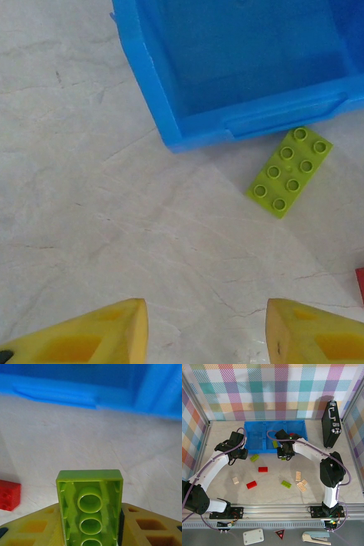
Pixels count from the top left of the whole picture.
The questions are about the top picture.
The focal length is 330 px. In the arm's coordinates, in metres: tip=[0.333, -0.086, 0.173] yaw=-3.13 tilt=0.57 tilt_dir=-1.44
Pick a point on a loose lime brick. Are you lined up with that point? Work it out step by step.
Loose lime brick: at (288, 172)
Going straight down, the gripper lands at: (221, 263)
Offset right in the image ≈ 0.049 m
Offset up in the image ≈ 0.064 m
Image right, in the arm's axes = (cos(yaw), sin(yaw)) = (cos(-3.13), sin(-3.13)) = (-1.000, -0.012)
Image up, in the arm's axes = (-sin(yaw), cos(yaw)) = (0.012, -1.000)
Move = offset right × image right + offset up × image up = 0.049 × (-1.000, -0.012) + 0.064 × (0.012, -1.000) = (-0.048, -0.065) m
Goal = tip + move = (0.333, -0.086) + (-0.048, -0.065) = (0.285, -0.151) m
Distance to move = √((-0.048)² + (-0.065)²) = 0.081 m
Lined up (within 0.02 m)? 0.081 ≥ 0.02, so no
